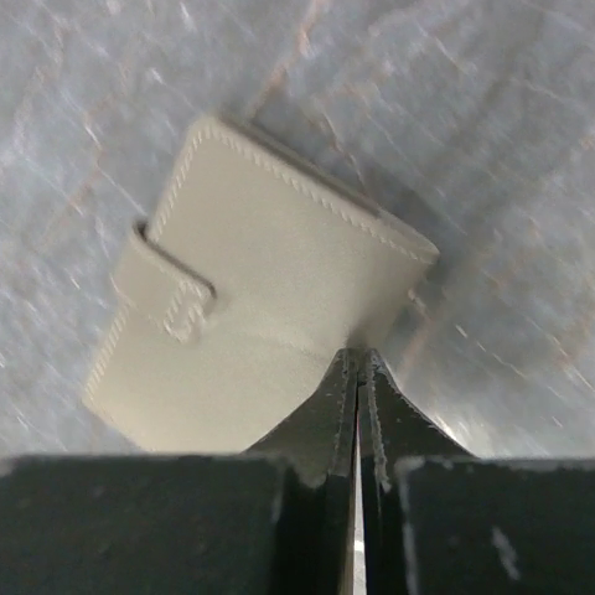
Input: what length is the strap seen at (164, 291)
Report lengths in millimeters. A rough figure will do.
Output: 32
